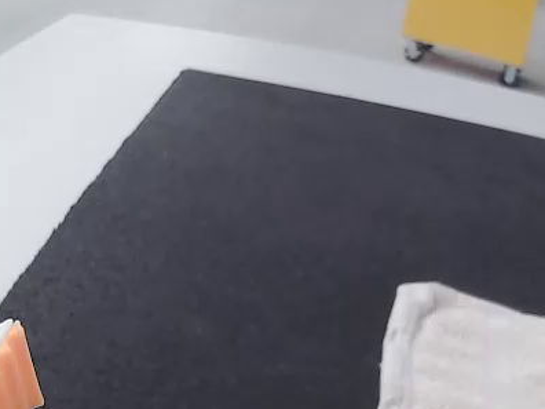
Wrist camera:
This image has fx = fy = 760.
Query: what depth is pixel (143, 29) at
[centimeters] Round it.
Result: 104 cm.
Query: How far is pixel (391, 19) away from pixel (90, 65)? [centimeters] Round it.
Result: 381 cm.
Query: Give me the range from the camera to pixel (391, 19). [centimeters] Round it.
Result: 443 cm.
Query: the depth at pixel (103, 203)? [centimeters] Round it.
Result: 57 cm.
